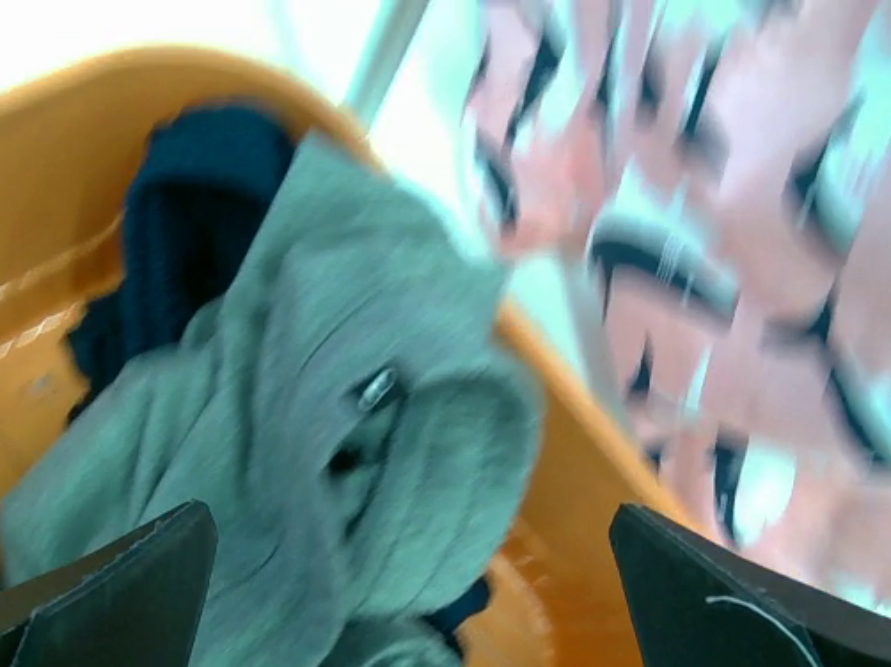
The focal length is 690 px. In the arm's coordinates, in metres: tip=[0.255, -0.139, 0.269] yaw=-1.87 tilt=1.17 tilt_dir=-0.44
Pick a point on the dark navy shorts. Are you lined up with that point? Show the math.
Dark navy shorts: at (201, 197)
Where the gripper would land if lowered vertically: (352, 553)
Offset right in the image ≈ -0.057 m
Offset up in the image ≈ 0.148 m
Image right, in the arm's axes = (cos(yaw), sin(yaw)) = (cos(-1.87), sin(-1.87)) = (-0.295, -0.956)
Image up, in the arm's axes = (-sin(yaw), cos(yaw)) = (0.956, -0.295)
Move = offset right × image right + offset up × image up = -0.057 × (-0.295, -0.956) + 0.148 × (0.956, -0.295) = (0.158, 0.011) m
Target = tip + move = (0.255, -0.139) + (0.158, 0.011) = (0.413, -0.128) m
Distance to move = √(0.158² + 0.011²) = 0.158 m
Lined up (within 0.02 m)? 0.158 ≥ 0.02, so no
